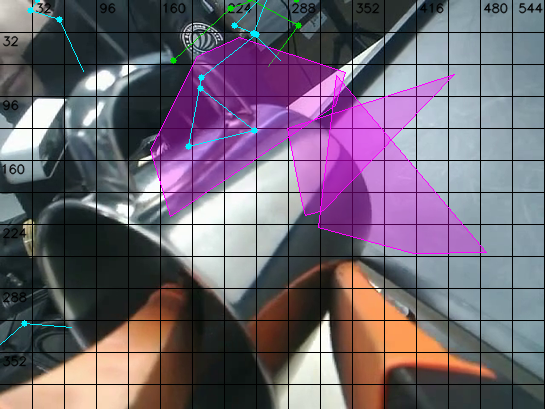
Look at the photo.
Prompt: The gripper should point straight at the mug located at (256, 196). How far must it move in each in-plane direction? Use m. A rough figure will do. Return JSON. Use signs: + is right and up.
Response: {"right_m": 0.00, "up_m": 0.03}

